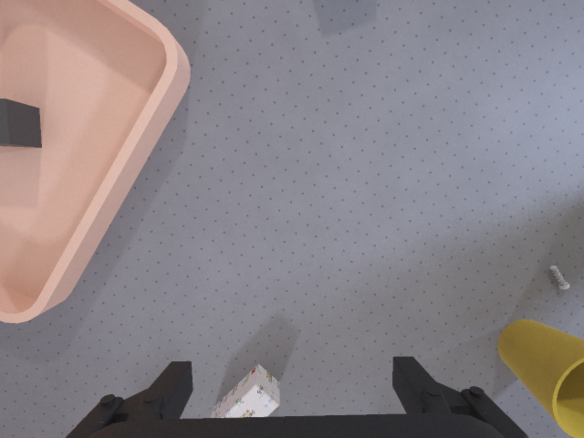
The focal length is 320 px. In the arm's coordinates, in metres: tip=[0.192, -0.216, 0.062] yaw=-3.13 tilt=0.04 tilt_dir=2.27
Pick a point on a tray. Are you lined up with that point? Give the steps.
Tray: pixel (81, 134)
Where the gripper would land: (287, 271)
Offset right in the picture: about -0.171 m
Offset up in the picture: about 0.125 m
Picture right, in the arm's axes = (cos(yaw), sin(yaw)) = (cos(-3.13), sin(-3.13)) = (-1.000, -0.012)
Picture up, in the arm's axes = (-sin(yaw), cos(yaw)) = (0.012, -1.000)
Move = offset right * picture right + offset up * picture up = -0.171 * (-1.000, -0.012) + 0.125 * (0.012, -1.000) = (0.173, -0.123) m
New position = tip + move = (0.192, -0.216) + (0.173, -0.123) = (0.365, -0.339) m
Length of the move = sqrt(0.173^2 + (-0.123)^2) = 0.212 m
Lined up (within 0.02 m)? 0.212 >= 0.02, so no
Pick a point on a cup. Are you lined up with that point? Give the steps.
Cup: pixel (547, 368)
Where the gripper would land: (287, 271)
Offset right in the picture: about 0.195 m
Offset up in the picture: about -0.063 m
Picture right, in the arm's axes = (cos(yaw), sin(yaw)) = (cos(-3.13), sin(-3.13)) = (-1.000, -0.012)
Picture up, in the arm's axes = (-sin(yaw), cos(yaw)) = (0.012, -1.000)
Move = offset right * picture right + offset up * picture up = 0.195 * (-1.000, -0.012) + (-0.063) * (0.012, -1.000) = (-0.196, 0.061) m
New position = tip + move = (0.192, -0.216) + (-0.196, 0.061) = (-0.004, -0.155) m
Length of the move = sqrt((-0.196)^2 + 0.061^2) = 0.205 m
Lined up (within 0.02 m)? 0.205 >= 0.02, so no
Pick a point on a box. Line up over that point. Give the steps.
Box: pixel (250, 396)
Where the gripper would land: (287, 271)
Offset right in the picture: about -0.035 m
Offset up in the picture: about -0.100 m
Picture right, in the arm's axes = (cos(yaw), sin(yaw)) = (cos(-3.13), sin(-3.13)) = (-1.000, -0.012)
Picture up, in the arm's axes = (-sin(yaw), cos(yaw)) = (0.012, -1.000)
Move = offset right * picture right + offset up * picture up = -0.035 * (-1.000, -0.012) + (-0.100) * (0.012, -1.000) = (0.034, 0.100) m
New position = tip + move = (0.192, -0.216) + (0.034, 0.100) = (0.226, -0.116) m
Length of the move = sqrt(0.034^2 + 0.100^2) = 0.106 m
Lined up to begin with (within 0.02 m)? 0.106 >= 0.02, so no
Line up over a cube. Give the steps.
Cube: pixel (19, 124)
Where the gripper would land: (287, 271)
Offset right in the picture: about -0.204 m
Offset up in the picture: about 0.130 m
Picture right, in the arm's axes = (cos(yaw), sin(yaw)) = (cos(-3.13), sin(-3.13)) = (-1.000, -0.012)
Picture up, in the arm's axes = (-sin(yaw), cos(yaw)) = (0.012, -1.000)
Move = offset right * picture right + offset up * picture up = -0.204 * (-1.000, -0.012) + 0.130 * (0.012, -1.000) = (0.206, -0.128) m
New position = tip + move = (0.192, -0.216) + (0.206, -0.128) = (0.398, -0.344) m
Length of the move = sqrt(0.206^2 + (-0.128)^2) = 0.243 m
Lined up to begin with (within 0.02 m)? 0.243 >= 0.02, so no
